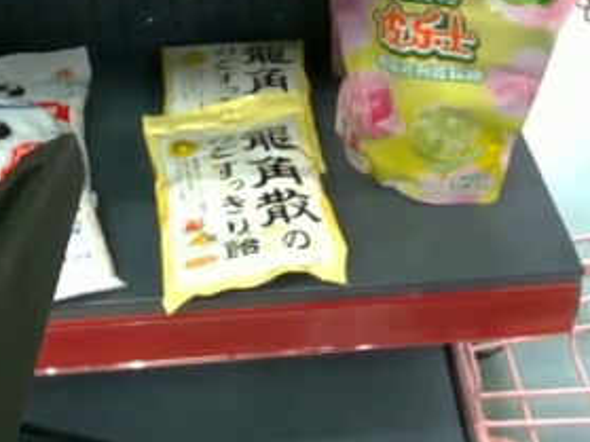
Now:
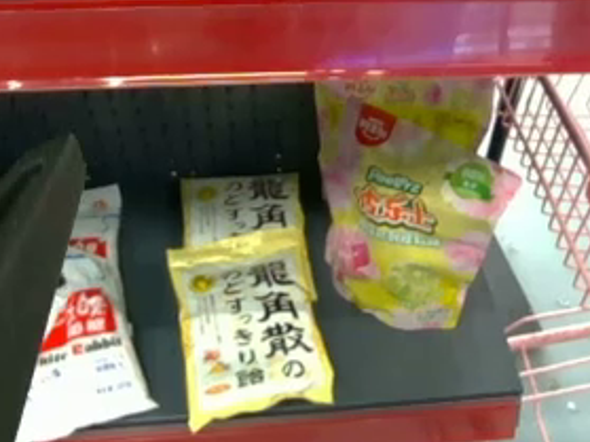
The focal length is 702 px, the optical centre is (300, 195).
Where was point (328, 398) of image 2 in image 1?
[341, 276]
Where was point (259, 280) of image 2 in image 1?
[254, 143]
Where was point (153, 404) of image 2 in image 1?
[119, 283]
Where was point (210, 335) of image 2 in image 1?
[192, 202]
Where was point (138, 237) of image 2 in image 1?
[109, 109]
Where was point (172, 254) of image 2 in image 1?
[149, 121]
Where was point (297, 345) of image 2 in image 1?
[301, 213]
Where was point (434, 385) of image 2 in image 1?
[473, 264]
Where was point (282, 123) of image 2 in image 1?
out of view
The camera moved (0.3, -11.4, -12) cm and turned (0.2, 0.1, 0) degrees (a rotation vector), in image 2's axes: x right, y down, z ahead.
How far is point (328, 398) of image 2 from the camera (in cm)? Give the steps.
In image 1: (341, 276)
Lens distortion: small
Corrected for the turn = (341, 276) rotated by (-0.2, -0.1, 0) degrees = (340, 278)
Disparity in y = 278 − 398 = -120 px
Pixels from centre = 278 − 195 = 83 px
Depth = (focal length × move down − pixels from centre × move ahead) ÷ disparity = (702 × (-11.4) − 83 × (-12)) ÷ (-120) = (-8002.8 − (-996)) ÷ (-120) = -7006.8 ÷ (-120) = 58.4 cm
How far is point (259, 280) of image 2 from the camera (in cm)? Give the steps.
In image 1: (254, 143)
Lens distortion: small
Corrected for the turn = (254, 143) rotated by (-0.2, -0.1, 0) degrees = (253, 145)
Disparity in y = 145 − 280 = -135 px
Pixels from centre = 145 − 195 = -50 px
Depth = (focal length × move down − pixels from centre × move ahead) ÷ disparity = (702 × (-11.4) − (-50) × (-12)) ÷ (-135) = (-8002.8 − 600) ÷ (-135) = -8602.8 ÷ (-135) = 63.7 cm
